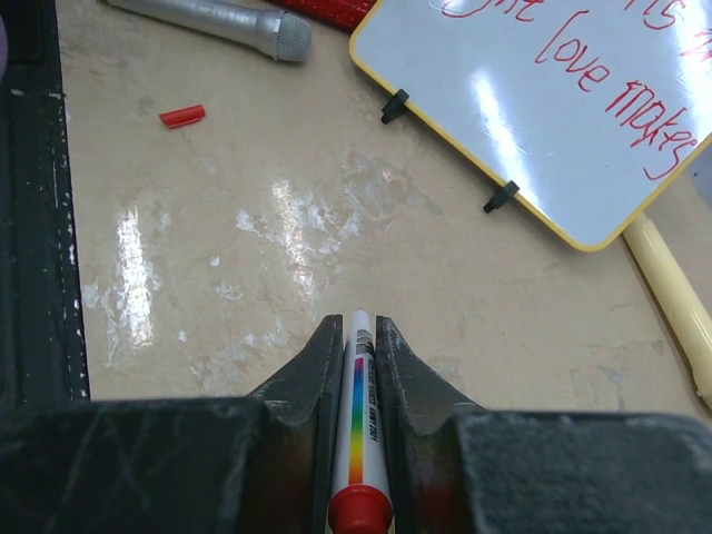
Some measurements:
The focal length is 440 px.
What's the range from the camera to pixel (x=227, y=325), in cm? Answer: ~37 cm.
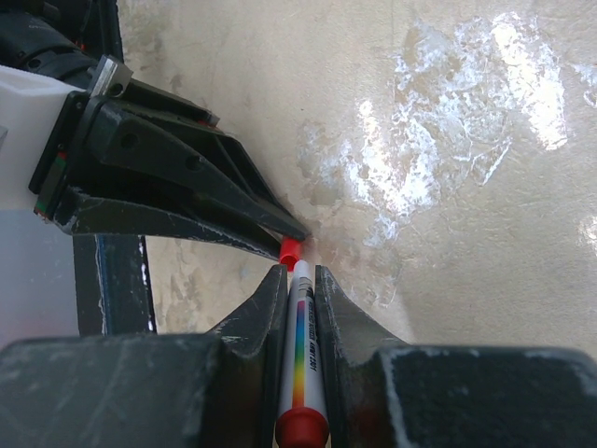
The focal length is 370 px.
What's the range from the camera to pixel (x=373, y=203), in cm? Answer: ~21 cm.
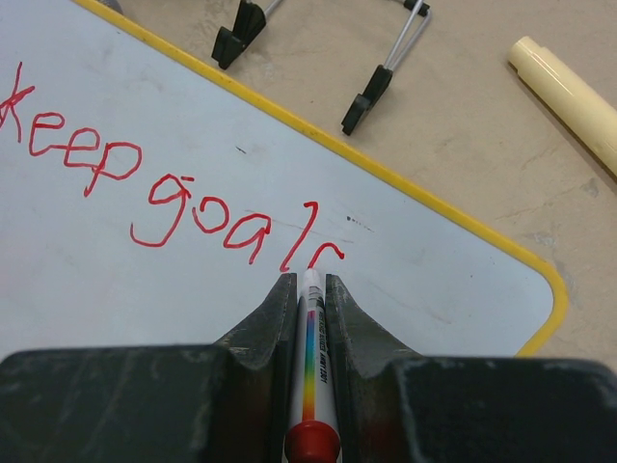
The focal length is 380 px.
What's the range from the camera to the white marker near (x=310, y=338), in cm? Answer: ~11 cm.
